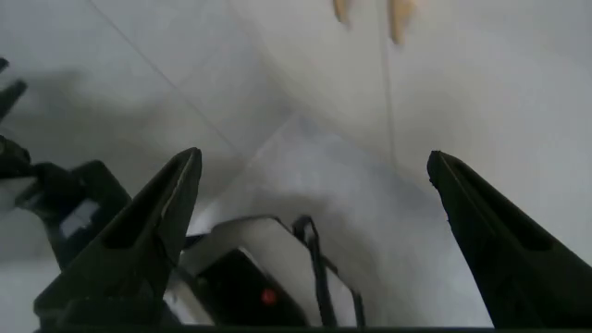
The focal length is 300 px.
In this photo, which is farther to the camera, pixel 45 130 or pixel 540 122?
pixel 45 130

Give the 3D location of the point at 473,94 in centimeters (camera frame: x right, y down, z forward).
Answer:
(22.0, -8.8, 37.4)

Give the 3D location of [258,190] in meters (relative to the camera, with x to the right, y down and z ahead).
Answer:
(-0.117, 0.078, 0.974)

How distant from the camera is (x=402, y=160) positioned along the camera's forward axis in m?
0.687

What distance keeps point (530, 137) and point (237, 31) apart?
635 millimetres

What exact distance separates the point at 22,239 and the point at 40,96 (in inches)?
13.50

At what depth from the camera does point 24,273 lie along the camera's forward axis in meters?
0.720

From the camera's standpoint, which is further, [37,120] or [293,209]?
[293,209]

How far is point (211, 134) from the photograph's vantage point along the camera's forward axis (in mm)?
872

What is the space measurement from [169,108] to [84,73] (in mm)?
193

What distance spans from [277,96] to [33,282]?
0.803 metres

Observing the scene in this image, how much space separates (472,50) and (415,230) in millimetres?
542

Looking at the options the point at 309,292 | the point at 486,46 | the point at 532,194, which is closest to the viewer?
the point at 486,46

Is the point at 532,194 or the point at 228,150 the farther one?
the point at 228,150

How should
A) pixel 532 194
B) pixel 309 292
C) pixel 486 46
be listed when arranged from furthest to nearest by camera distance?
1. pixel 309 292
2. pixel 532 194
3. pixel 486 46

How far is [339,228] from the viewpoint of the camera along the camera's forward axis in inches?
32.78

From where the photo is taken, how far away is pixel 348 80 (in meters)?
0.554

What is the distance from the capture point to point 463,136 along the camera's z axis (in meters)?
0.458

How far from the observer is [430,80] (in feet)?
1.335

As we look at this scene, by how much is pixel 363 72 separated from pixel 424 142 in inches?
6.94

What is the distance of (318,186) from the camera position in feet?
2.964

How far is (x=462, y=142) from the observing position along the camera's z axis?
474 mm

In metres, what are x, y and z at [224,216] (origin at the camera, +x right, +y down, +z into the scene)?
(-0.228, 0.165, 0.981)
